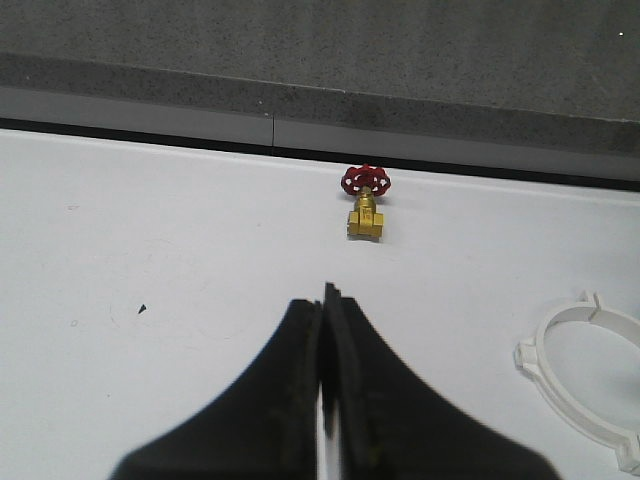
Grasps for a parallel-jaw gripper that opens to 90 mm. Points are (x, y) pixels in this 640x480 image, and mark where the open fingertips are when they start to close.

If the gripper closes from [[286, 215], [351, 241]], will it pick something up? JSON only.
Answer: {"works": false, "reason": "slips"}

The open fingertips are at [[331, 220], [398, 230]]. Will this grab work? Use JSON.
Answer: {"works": true}

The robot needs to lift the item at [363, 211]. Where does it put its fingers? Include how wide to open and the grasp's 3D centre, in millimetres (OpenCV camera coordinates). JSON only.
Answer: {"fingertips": [[345, 201], [386, 208]], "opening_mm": 42, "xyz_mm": [46, -13, 503]}

